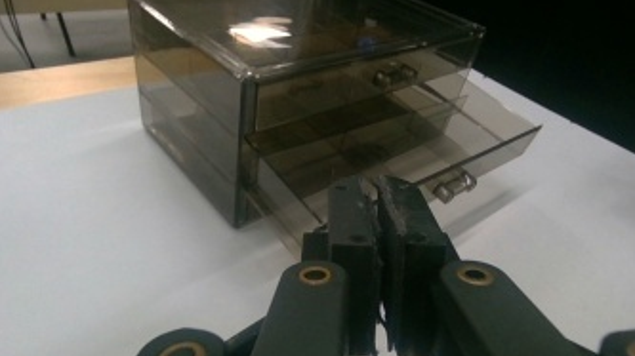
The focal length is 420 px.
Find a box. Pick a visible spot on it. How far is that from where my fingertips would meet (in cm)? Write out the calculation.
Where the fingertips would meet: at (365, 213), depth ≈ 11.2 cm
Box: at (306, 90), depth ≈ 23.1 cm
Forward = object depth - fingertip depth = 23.1 - 11.2 = 11.9 cm
Right of the fingertips ≈ -2.2 cm
Down from the fingertips ≈ -6.6 cm
Straight-line distance = sqrt(forward^2 + right^2 + down^2) = sqrt(11.9^2 + (-2.2)^2 + (-6.6)^2) = 13.8 cm
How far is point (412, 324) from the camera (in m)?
0.083
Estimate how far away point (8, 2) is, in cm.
115.8
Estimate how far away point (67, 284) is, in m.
0.219
